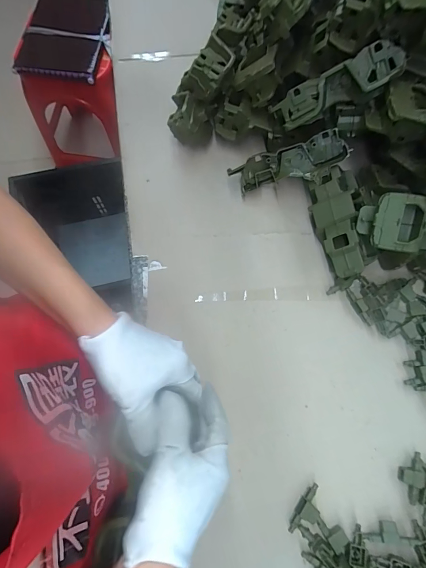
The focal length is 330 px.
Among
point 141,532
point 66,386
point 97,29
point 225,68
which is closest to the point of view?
point 141,532

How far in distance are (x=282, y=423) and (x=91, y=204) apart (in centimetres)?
107.4

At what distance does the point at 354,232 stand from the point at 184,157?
336 millimetres

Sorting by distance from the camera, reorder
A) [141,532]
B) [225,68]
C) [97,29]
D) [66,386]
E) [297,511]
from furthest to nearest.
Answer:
1. [97,29]
2. [225,68]
3. [297,511]
4. [66,386]
5. [141,532]

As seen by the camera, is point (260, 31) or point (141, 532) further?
point (260, 31)

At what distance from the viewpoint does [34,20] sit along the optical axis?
1026 millimetres

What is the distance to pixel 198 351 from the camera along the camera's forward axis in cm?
51.9

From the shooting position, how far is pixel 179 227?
0.578 meters

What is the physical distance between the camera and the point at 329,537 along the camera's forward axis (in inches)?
17.35

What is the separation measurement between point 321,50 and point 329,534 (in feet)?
2.265

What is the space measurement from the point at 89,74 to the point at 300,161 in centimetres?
75.9

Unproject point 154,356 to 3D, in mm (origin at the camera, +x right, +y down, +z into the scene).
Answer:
(-51, 64, 288)

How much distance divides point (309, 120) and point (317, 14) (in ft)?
0.674

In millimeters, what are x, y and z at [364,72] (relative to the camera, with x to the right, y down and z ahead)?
(208, -289, 451)

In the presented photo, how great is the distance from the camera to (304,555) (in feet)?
1.437

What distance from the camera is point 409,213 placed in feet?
1.525

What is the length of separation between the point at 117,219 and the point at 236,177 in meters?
0.866

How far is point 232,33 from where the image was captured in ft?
1.762

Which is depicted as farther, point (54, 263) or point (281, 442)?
point (281, 442)

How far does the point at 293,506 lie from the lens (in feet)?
1.489

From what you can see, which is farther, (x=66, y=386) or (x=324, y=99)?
(x=324, y=99)

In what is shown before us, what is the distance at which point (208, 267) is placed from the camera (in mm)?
560

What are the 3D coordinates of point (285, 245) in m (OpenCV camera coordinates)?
(0.126, -0.067, 0.576)
